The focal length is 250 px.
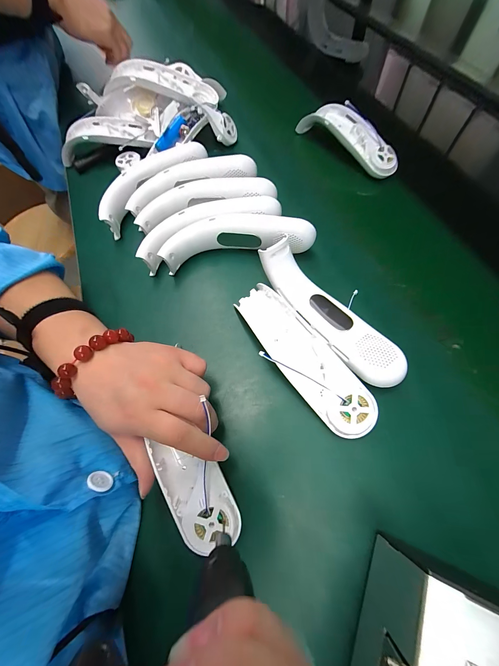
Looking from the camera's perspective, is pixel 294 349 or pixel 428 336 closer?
pixel 294 349

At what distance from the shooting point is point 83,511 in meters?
0.186

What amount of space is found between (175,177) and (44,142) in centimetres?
40.6

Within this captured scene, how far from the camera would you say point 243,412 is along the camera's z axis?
27.3 cm

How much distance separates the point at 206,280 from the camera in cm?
34.6

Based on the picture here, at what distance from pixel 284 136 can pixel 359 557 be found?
636mm

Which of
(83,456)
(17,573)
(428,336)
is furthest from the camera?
(428,336)

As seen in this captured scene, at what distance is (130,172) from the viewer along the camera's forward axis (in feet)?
1.210

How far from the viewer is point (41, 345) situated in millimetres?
233

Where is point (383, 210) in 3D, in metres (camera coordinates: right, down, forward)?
(0.209, -0.192, 0.393)

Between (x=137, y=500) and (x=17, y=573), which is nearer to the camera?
(x=17, y=573)

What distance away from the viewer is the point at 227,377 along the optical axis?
0.292 m

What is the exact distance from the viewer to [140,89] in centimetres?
41.5

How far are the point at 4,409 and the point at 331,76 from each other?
0.933m

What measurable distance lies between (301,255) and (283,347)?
15.3 centimetres

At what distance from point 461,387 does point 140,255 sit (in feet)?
1.339

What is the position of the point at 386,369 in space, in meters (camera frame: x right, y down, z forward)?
(0.135, 0.036, 0.247)

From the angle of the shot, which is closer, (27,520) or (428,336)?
(27,520)

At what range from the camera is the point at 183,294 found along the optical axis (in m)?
0.336

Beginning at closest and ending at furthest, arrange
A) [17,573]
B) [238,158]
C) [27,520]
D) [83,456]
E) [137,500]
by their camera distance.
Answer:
[17,573] < [27,520] < [83,456] < [137,500] < [238,158]

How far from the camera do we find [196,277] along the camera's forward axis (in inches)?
13.78

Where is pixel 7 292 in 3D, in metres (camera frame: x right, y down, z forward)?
(-0.240, -0.040, 0.249)

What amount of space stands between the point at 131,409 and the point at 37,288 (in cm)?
18.3
